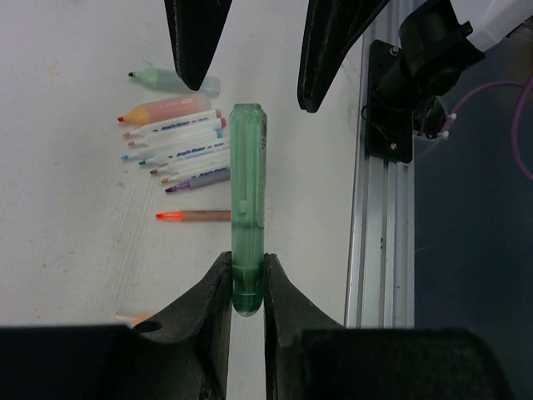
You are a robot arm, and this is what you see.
### In this image, which is closer: the green pen at (248, 192) or the white pens at (185, 130)?
A: the green pen
B: the white pens
A

### How long is the green pen at (248, 192)?
A: 23 cm
B: 14 cm
C: 8 cm
D: 5 cm
C

### Quick one: is the green pen at (248, 192) under 3 cm wide?
A: Yes
B: No
A

